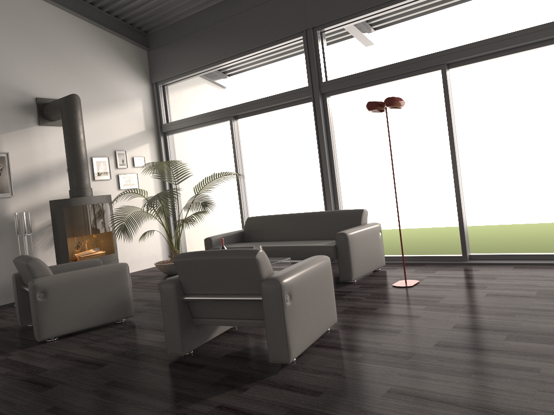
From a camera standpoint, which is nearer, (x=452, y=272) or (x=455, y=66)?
(x=452, y=272)

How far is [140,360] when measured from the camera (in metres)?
3.30

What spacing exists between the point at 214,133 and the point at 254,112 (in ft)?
7.88

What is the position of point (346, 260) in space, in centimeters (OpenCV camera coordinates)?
(71, 73, 490)

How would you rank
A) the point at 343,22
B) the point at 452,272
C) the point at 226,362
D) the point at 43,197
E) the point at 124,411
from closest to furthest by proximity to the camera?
the point at 124,411 < the point at 226,362 < the point at 452,272 < the point at 343,22 < the point at 43,197

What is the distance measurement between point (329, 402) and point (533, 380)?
1.00 meters

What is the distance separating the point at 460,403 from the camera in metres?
2.18

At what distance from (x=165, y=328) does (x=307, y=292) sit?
3.27 ft

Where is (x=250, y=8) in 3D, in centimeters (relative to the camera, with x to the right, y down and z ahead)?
(-37, -254, 676)

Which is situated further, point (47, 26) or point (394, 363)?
point (47, 26)

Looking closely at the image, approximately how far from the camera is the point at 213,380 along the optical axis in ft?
9.17

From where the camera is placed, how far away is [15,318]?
16.9 feet

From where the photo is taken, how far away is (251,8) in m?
6.76

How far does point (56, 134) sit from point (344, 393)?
583cm

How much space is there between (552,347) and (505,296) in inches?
45.8

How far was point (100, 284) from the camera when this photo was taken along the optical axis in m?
4.27

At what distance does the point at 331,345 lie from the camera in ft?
10.4

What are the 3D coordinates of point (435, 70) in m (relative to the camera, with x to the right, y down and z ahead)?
(1.78, -1.33, 5.36)

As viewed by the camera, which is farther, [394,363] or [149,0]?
[149,0]

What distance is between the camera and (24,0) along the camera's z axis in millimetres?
6576

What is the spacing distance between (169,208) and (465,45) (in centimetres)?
502

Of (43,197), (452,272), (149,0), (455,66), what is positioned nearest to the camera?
(452,272)

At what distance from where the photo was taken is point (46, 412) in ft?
8.56
